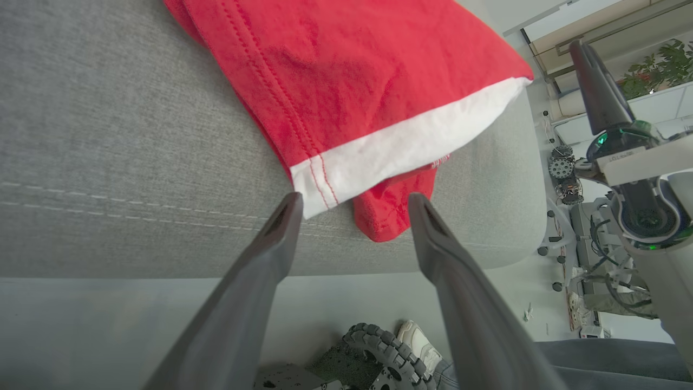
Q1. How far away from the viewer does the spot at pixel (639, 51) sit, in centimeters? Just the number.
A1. 278.2

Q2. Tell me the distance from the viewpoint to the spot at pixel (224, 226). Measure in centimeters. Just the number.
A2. 13.2

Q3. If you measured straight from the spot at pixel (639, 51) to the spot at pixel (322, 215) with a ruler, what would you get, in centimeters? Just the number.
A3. 448.9

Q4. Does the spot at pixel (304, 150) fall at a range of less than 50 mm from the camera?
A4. no

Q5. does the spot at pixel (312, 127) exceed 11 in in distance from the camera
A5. no

